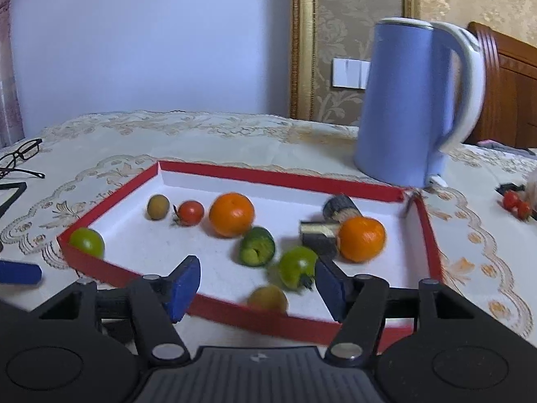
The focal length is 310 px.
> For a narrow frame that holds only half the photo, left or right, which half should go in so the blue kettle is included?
right
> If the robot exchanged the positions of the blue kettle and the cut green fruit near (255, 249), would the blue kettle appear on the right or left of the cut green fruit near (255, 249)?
left
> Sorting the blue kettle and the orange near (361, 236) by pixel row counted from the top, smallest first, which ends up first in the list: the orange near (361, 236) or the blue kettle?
the blue kettle
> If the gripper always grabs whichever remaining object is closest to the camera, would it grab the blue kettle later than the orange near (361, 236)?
yes
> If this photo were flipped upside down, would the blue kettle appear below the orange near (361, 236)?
yes
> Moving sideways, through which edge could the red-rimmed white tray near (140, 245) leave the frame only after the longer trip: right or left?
right
